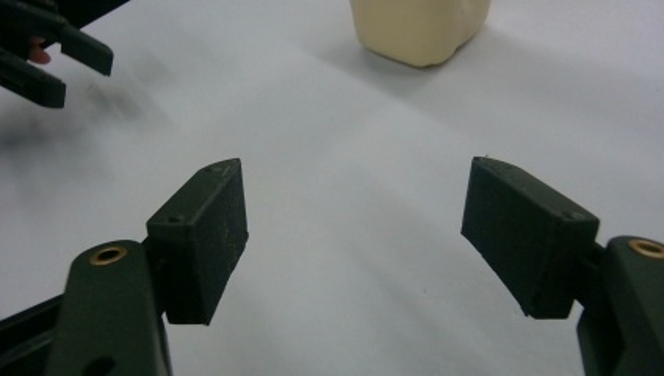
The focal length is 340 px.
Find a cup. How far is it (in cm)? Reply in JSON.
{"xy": [420, 27], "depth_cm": 22.3}
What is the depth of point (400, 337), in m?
0.157
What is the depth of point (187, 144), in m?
0.268
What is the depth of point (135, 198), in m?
0.248
